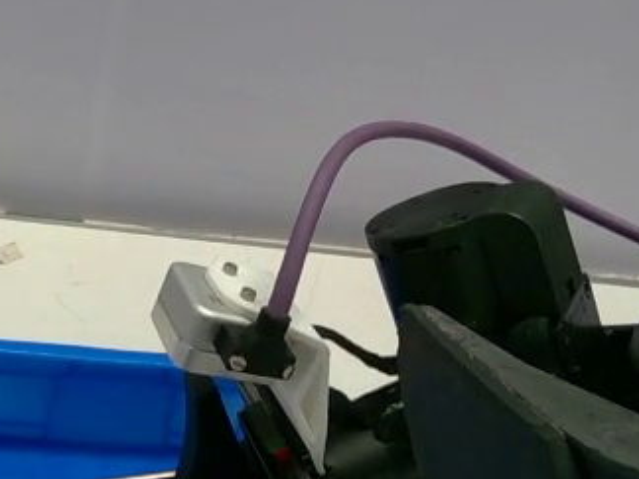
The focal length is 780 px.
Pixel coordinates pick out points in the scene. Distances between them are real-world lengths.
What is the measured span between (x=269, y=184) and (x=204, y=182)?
0.065 metres

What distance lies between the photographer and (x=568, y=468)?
83mm

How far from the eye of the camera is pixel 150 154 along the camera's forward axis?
71.7cm

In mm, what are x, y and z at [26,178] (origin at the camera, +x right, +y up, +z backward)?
(-276, 58, -700)

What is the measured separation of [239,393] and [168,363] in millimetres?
190

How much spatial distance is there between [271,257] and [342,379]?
0.543ft

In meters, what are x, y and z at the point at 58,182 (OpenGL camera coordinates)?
(-0.248, 0.054, -0.710)

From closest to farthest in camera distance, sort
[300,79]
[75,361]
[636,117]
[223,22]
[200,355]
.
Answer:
1. [200,355]
2. [75,361]
3. [223,22]
4. [300,79]
5. [636,117]

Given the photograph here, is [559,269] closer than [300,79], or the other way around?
[559,269]

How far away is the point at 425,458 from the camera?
0.440 feet

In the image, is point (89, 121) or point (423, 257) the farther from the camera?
point (89, 121)

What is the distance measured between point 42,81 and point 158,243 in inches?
7.15

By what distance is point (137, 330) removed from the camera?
616mm

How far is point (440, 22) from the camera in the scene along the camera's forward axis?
703 mm

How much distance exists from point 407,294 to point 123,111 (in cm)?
45.8

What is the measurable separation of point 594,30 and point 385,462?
571mm

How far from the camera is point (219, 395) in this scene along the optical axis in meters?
0.306

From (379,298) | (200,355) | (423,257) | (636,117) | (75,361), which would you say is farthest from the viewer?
(636,117)

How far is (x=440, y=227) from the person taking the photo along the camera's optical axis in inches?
11.20

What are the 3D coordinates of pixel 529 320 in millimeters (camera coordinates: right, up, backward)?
(73, -29, -288)

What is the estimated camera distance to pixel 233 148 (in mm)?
733

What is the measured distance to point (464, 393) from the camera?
0.114m

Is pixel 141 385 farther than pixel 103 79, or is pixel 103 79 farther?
pixel 103 79
